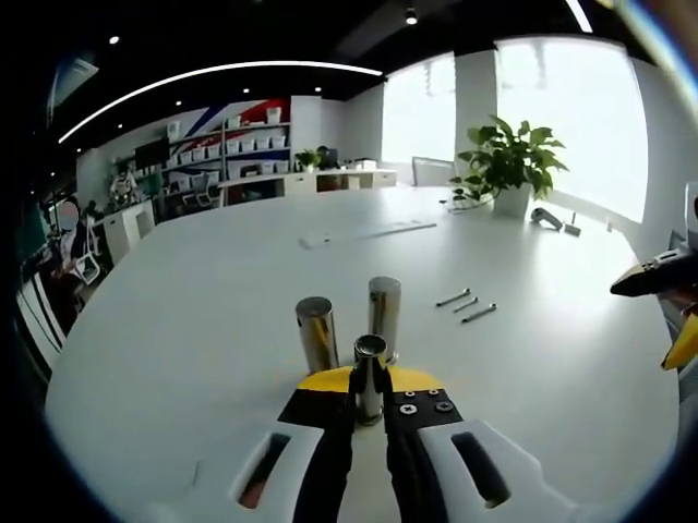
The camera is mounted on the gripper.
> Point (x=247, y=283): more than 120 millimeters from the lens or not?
yes
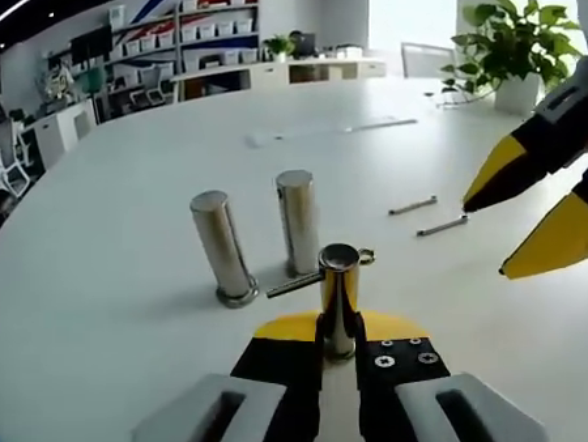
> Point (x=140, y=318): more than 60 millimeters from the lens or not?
yes
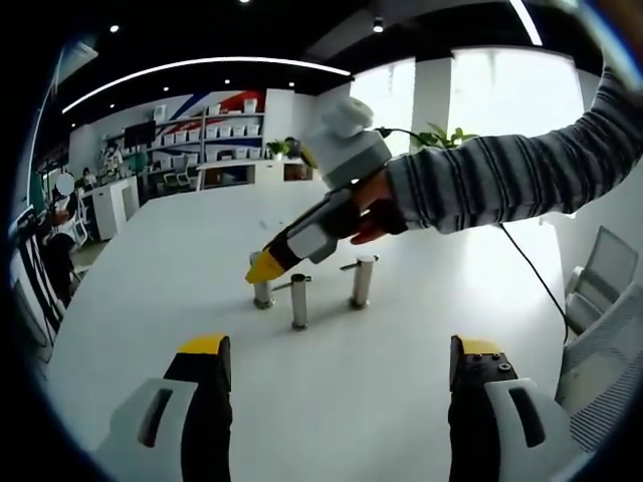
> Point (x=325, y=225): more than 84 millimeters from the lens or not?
yes
